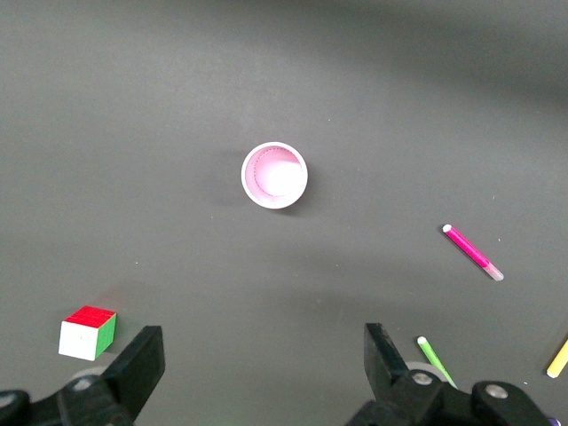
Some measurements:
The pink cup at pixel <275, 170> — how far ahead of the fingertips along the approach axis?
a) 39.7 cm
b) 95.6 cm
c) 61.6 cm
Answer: a) 39.7 cm
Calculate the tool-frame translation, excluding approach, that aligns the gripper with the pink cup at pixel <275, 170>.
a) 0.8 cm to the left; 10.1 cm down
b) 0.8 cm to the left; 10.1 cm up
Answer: b) 0.8 cm to the left; 10.1 cm up
